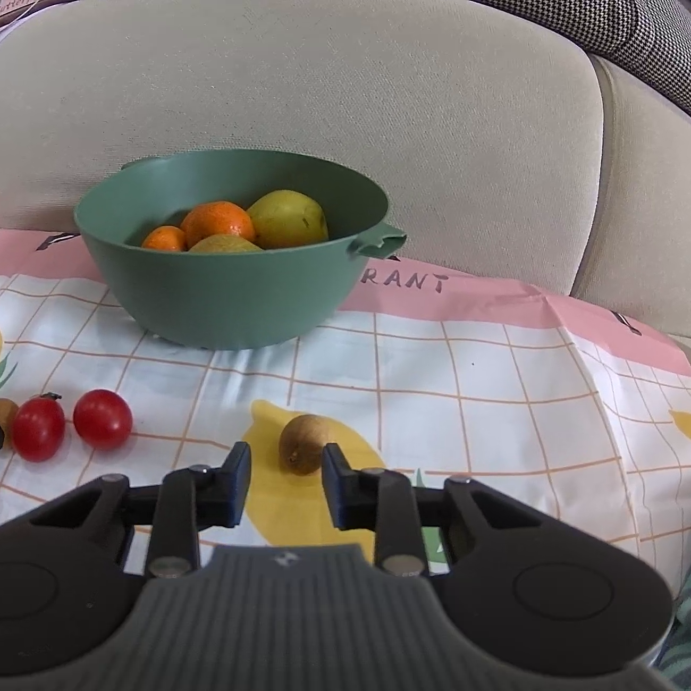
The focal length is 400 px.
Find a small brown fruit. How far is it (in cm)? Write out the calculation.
Location: (303, 437)
Opposite edges: (289, 470), (319, 416)
Span in the image = √((319 - 289)² + (470 - 416)²) = 62 px
True span ≈ 2.8 cm
Depth = focal length · true span / span in the image = 400 · 2.8 / 62 = 18.1 cm
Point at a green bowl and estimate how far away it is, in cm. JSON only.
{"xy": [271, 296], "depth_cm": 18.6}
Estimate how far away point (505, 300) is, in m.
0.28
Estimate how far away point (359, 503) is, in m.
0.10
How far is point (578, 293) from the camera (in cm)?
35.6
